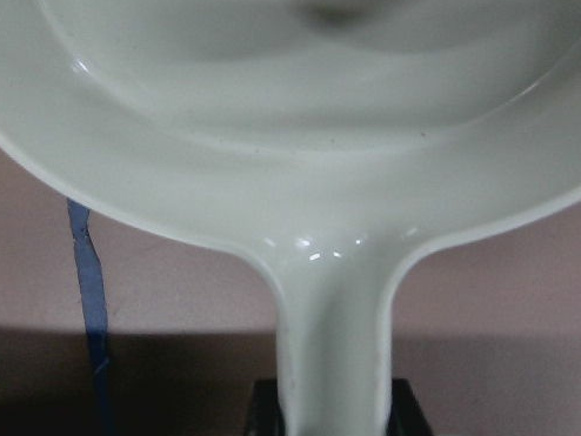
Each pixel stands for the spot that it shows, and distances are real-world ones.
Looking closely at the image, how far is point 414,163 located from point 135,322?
13.4 cm

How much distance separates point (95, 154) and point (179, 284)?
0.085m

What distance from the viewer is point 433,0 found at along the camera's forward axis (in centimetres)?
18.6

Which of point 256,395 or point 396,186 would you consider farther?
point 396,186

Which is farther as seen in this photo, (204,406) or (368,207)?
(204,406)

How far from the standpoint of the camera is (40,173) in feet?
0.456

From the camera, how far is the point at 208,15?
188mm

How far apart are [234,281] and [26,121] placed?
107 mm

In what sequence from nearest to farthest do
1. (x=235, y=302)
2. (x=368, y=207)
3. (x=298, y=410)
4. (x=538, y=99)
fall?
(x=298, y=410) < (x=368, y=207) < (x=538, y=99) < (x=235, y=302)

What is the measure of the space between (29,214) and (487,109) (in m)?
0.180

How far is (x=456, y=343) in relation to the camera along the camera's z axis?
0.764 ft

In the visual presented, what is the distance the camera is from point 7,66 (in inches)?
5.95

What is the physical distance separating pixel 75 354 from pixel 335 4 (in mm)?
181

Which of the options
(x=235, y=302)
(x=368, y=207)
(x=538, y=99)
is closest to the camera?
(x=368, y=207)

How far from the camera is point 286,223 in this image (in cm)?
16.0

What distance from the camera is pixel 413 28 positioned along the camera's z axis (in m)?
0.191

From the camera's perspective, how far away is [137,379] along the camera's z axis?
0.244 meters

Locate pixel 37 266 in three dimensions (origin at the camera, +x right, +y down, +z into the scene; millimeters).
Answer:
(-105, 20, 227)

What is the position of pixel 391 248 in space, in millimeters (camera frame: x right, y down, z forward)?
(28, 9, 153)

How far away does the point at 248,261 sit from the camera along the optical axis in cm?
15.5

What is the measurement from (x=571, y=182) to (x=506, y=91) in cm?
5.9

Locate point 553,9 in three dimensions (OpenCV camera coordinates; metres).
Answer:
(0.090, -0.071, 0.186)
